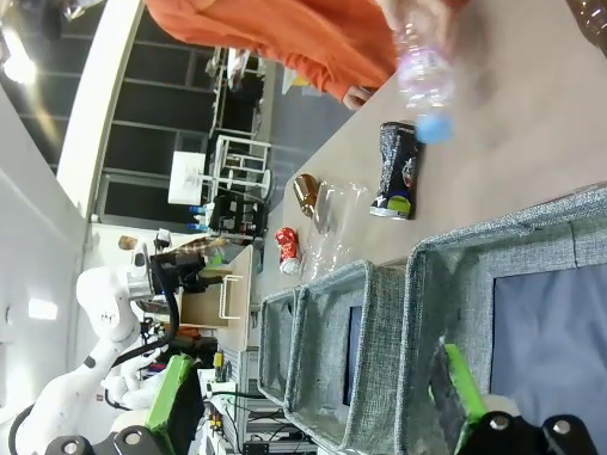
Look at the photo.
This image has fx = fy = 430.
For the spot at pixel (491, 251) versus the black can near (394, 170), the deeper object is the black can near (394, 170).
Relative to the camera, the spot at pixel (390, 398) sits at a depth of 42.7 cm.
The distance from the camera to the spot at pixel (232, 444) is 220.5 cm.
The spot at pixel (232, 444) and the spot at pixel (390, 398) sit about 211.8 cm from each other.
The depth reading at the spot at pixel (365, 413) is 41.9 cm.
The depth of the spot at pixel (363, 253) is 70.3 cm.
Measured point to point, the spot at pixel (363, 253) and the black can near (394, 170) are 18.9 cm apart.
